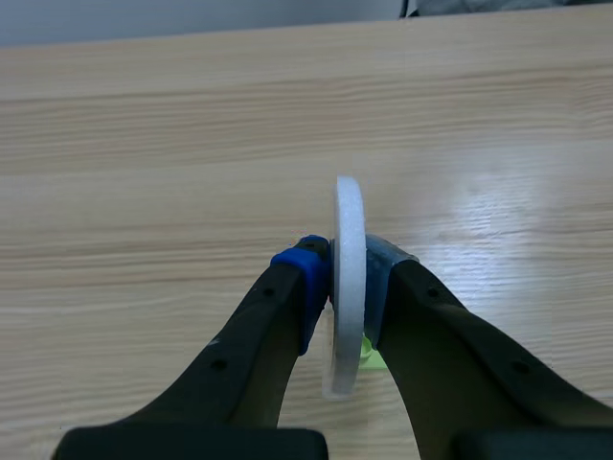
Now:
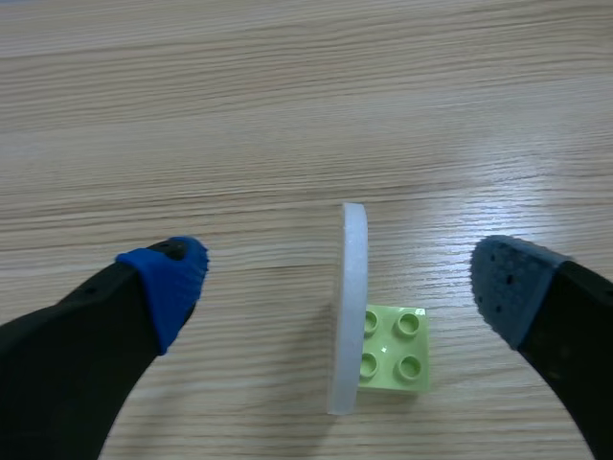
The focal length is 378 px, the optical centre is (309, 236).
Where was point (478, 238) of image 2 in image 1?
[472, 286]
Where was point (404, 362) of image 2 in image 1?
moved
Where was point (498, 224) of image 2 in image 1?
[489, 274]
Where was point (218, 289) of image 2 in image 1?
hidden
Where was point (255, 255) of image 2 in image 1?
hidden
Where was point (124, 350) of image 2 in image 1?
on the gripper
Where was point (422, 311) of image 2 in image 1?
moved
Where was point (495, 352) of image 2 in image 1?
hidden
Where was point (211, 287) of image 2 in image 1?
hidden
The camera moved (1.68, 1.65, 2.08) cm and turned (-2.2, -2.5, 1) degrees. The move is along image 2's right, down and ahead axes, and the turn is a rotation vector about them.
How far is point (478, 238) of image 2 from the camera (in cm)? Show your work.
In image 1: (472, 286)
Lens distortion: small
Corrected for the turn = (472, 286) rotated by (2.2, 2.5, -1) degrees = (492, 269)
Parallax in y = 269 - 238 = 31 px
Pixels from centre = 269 - 236 = 33 px
Depth = (focal length · move down - pixels from centre · move ahead) / parallax = (378 · 1.65 - 33 · 2.08) / 31 = (623.7 - 68.64) / 31 = 555.06 / 31 = 17.9 cm
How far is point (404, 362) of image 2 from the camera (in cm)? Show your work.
In image 1: it moved, so can't triangulate
Estimated depth ≈ 15.3 cm
